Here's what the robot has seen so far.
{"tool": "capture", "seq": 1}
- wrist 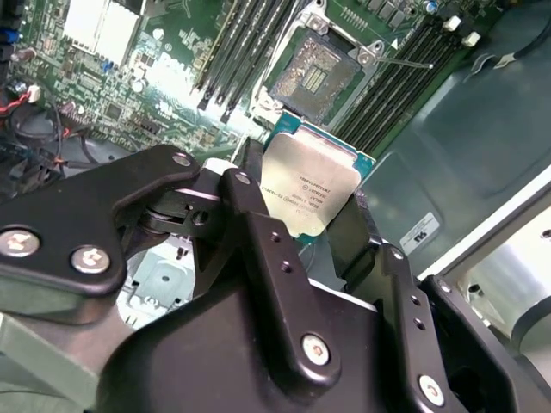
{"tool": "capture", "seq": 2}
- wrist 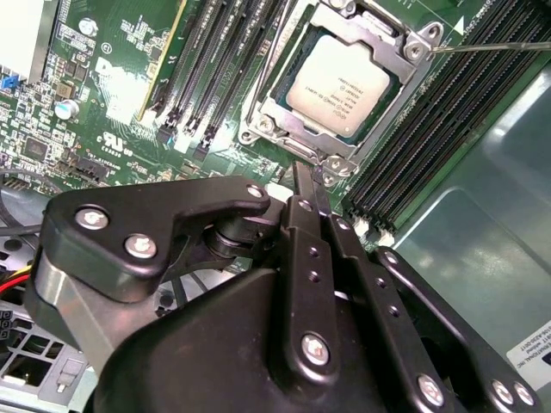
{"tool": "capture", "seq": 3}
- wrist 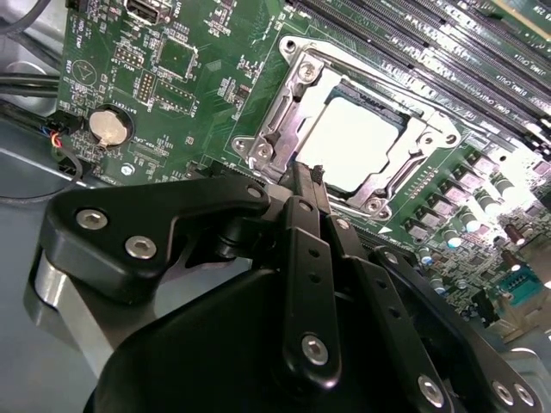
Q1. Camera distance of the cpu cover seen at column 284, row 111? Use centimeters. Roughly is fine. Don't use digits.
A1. seventeen centimetres

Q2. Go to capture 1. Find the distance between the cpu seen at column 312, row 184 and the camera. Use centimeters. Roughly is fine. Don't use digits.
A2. fifteen centimetres

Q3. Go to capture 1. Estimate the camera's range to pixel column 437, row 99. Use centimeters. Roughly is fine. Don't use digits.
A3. twenty-eight centimetres

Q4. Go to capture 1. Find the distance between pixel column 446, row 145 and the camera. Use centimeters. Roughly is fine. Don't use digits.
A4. twenty-four centimetres

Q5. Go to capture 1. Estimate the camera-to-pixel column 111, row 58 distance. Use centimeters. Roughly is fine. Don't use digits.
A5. twenty-six centimetres

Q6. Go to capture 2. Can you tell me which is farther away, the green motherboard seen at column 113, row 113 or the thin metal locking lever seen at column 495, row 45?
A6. the green motherboard

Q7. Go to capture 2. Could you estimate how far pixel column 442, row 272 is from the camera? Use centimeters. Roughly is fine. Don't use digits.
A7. eighteen centimetres

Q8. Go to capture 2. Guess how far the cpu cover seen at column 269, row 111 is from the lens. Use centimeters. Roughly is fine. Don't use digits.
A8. eighteen centimetres

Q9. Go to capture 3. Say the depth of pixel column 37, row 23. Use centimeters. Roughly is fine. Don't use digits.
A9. seventeen centimetres

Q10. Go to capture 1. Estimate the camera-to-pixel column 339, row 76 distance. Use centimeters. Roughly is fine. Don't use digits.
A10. twenty-seven centimetres

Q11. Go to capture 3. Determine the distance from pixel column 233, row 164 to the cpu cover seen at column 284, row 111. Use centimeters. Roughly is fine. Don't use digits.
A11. four centimetres

